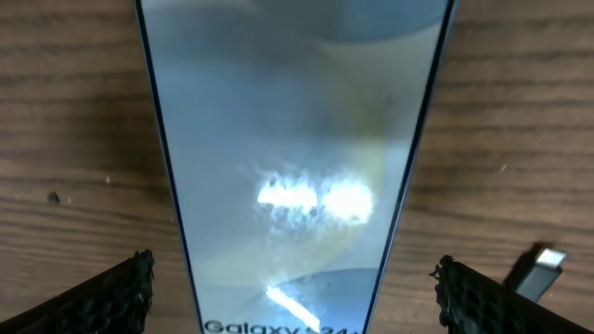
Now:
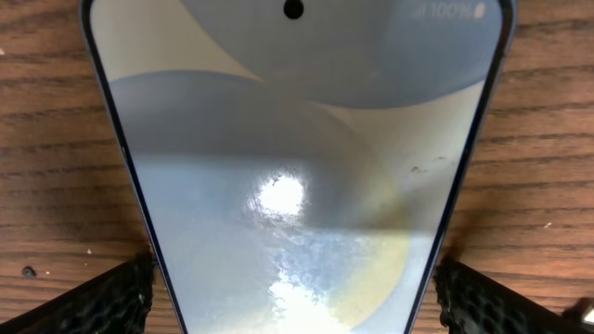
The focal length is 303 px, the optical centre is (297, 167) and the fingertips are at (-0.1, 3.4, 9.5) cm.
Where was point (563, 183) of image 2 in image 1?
[514, 128]
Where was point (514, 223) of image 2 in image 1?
[476, 164]
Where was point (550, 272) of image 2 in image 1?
[509, 215]
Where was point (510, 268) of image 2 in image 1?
[474, 210]
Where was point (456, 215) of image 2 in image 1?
[426, 155]
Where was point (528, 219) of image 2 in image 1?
[487, 161]
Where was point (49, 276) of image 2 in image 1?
[70, 203]
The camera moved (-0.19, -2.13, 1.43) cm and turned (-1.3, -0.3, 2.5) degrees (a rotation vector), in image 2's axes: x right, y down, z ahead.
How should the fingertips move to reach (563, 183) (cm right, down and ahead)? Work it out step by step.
In image 1: (514, 128)
Lens distortion: small
With the camera's turn undone = (514, 128) rotated by (1.3, 0.3, -2.5) degrees = (515, 111)
Shift in y = 111 − 183 = -72 px
Pixels from centre = 111 − 167 = -56 px
Depth = (focal length × move down − pixels from centre × move ahead) ÷ shift = (303 × (-2.13) − (-56) × 1.43) ÷ (-72) = (-645.39 − (-80.08)) ÷ (-72) = -565.31 ÷ (-72) = 7.9 cm
Right of the camera = (x − centre x) × depth ÷ focal length = (563 − 297) × 7.9 ÷ 303 = 6.9 cm
Down from the camera = (y − centre y) × depth ÷ focal length = (183 − 167) × 7.9 ÷ 303 = 0.4 cm
Offset = (right, down, depth) − fingertips = (6.9, 0.4, 7.9) − (-0.1, 3.4, 9.5) = (7.0, -3.0, -1.6) cm
Would closing now pinch that exact spot? no
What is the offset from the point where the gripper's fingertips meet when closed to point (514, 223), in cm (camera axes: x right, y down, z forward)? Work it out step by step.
In image 1: (476, 164)
Lens distortion: small
With the camera's turn undone = (476, 164) rotated by (1.3, 0.3, -2.5) degrees = (478, 149)
Shift in y = 149 − 223 = -74 px
Pixels from centre = 149 − 167 = -18 px
Depth = (focal length × move down − pixels from centre × move ahead) ÷ shift = (303 × (-2.13) − (-18) × 1.43) ÷ (-74) = (-645.39 − (-25.74)) ÷ (-74) = -619.65 ÷ (-74) = 8.4 cm
Right of the camera = (x − centre x) × depth ÷ focal length = (514 − 297) × 8.4 ÷ 303 = 6.0 cm
Down from the camera = (y − centre y) × depth ÷ focal length = (223 − 167) × 8.4 ÷ 303 = 1.6 cm
Offset = (right, down, depth) − fingertips = (6.0, 1.6, 8.4) − (-0.1, 3.4, 9.5) = (6.1, -1.8, -1.1) cm
Would closing now pinch that exact spot? no
